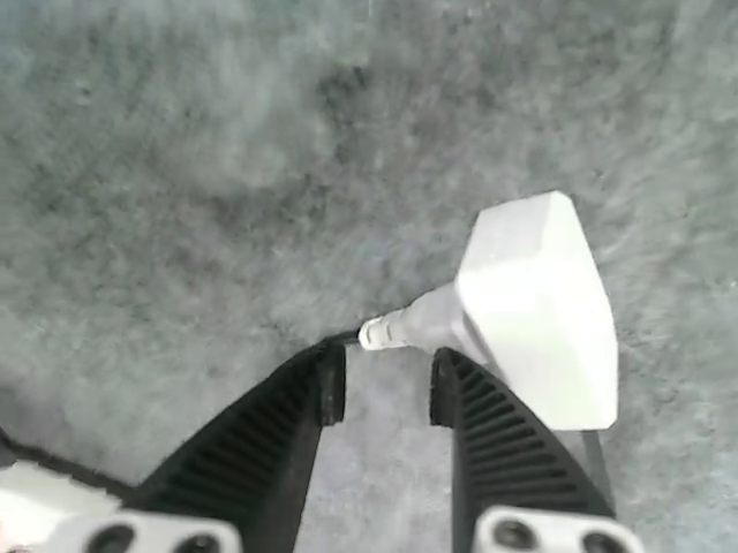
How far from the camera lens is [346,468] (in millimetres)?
180

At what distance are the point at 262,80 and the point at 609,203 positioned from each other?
75mm

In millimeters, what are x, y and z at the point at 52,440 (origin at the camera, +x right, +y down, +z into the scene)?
(-123, 61, 196)

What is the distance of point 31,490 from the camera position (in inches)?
7.95

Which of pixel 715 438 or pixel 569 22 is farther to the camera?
pixel 715 438

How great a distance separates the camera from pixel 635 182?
10.6 centimetres

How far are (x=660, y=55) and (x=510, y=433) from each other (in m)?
0.073

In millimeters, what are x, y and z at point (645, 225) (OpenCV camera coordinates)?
(56, -11, 111)

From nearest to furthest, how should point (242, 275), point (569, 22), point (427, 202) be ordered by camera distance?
1. point (569, 22)
2. point (427, 202)
3. point (242, 275)

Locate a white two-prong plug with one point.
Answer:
[535, 311]

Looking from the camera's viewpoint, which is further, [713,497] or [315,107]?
[713,497]

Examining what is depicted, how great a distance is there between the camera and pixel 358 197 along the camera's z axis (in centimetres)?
11.6

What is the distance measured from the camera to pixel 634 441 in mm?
151

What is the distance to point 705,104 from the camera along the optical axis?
0.095 meters

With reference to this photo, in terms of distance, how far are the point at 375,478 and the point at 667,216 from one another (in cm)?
12.6

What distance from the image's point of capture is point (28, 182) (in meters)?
0.126

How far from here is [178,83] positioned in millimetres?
106

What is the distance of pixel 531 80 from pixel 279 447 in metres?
0.082
